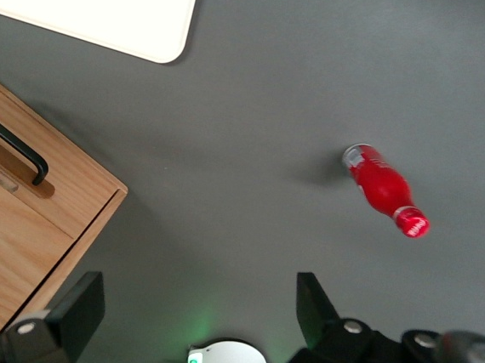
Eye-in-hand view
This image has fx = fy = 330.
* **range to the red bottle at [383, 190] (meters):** 0.38
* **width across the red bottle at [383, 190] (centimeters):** 6
